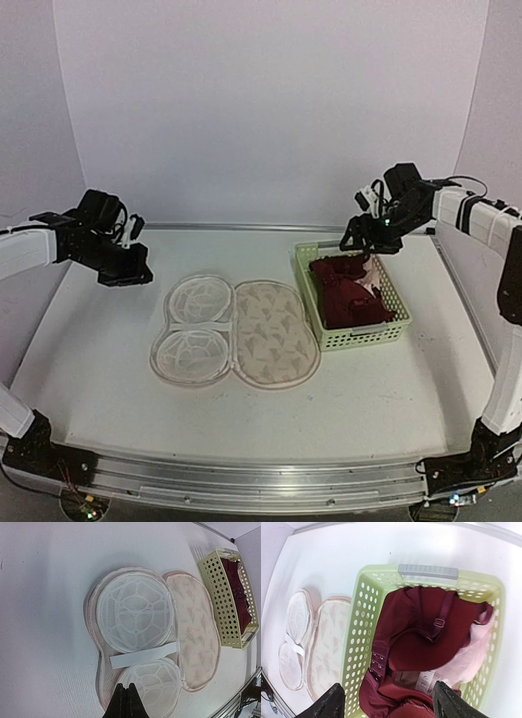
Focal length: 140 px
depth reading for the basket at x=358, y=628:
8.7 inches
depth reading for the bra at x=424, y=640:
7.4 inches
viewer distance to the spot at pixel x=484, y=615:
5.9 inches
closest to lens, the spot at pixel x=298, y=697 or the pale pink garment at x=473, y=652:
the pale pink garment at x=473, y=652
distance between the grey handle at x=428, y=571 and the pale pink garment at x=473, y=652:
4.9 inches
